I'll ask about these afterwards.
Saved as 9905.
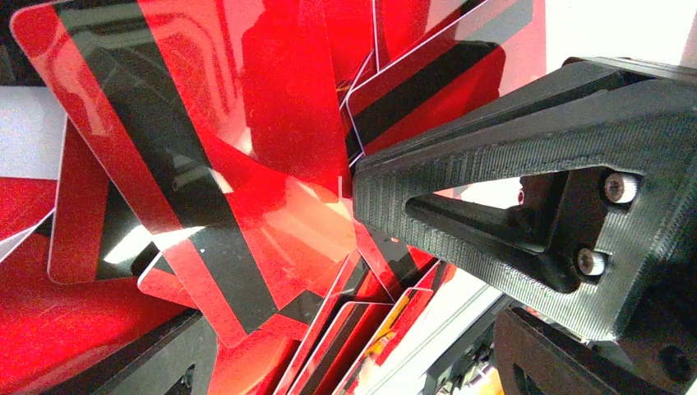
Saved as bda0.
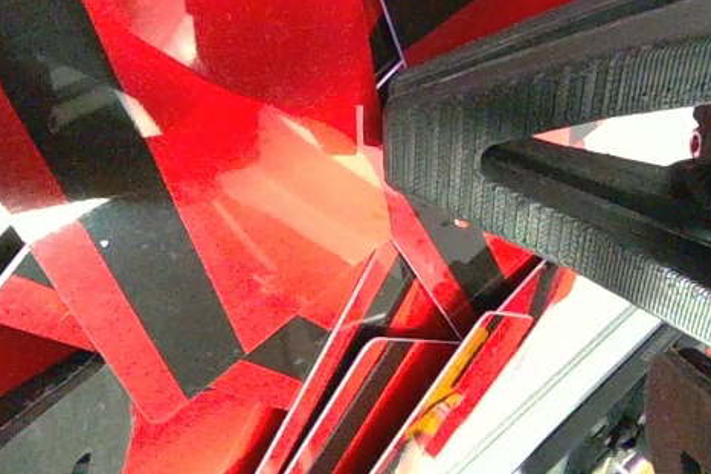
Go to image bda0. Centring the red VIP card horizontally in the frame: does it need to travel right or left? right
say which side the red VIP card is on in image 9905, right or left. left
